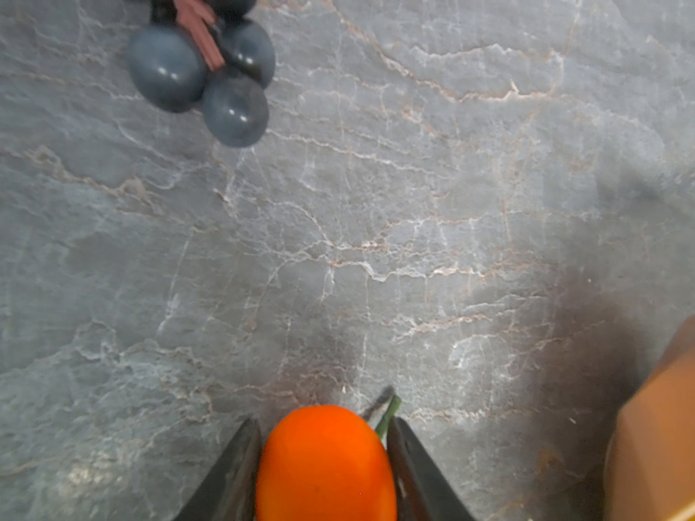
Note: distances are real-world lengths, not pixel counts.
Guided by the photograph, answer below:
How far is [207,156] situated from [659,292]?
0.268m

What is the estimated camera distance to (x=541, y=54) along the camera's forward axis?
0.164 meters

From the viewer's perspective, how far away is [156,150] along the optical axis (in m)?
0.090

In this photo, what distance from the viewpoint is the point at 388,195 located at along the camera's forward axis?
12.4cm

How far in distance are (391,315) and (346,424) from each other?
0.048 metres

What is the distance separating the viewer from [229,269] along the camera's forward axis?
0.097 metres

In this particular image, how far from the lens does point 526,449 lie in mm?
150

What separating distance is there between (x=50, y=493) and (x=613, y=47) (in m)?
0.324

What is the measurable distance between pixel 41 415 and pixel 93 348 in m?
0.021

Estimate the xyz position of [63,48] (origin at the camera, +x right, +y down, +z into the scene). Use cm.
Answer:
(-8.4, -5.9, 8.1)

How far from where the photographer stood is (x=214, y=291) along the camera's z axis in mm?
95

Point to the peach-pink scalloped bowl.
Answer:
[677,427]

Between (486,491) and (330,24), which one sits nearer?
(330,24)

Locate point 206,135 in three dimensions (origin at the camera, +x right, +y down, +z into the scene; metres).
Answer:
(-0.048, -0.040, 0.096)

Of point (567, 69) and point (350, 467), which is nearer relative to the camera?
point (350, 467)

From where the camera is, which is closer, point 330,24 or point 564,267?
point 330,24

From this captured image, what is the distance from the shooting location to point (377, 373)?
11.9 centimetres

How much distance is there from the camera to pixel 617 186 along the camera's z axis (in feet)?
0.611
